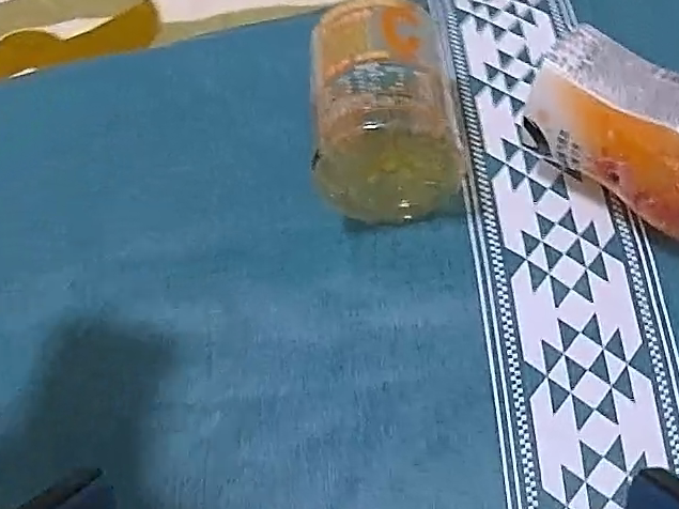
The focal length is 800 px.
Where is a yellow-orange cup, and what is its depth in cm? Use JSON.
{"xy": [381, 111], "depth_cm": 29.2}
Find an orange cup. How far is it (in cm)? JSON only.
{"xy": [644, 142], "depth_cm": 27.3}
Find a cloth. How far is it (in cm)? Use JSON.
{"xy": [246, 326], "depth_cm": 32.1}
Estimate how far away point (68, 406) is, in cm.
31.7
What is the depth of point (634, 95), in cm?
27.6
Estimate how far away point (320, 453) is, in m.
0.289
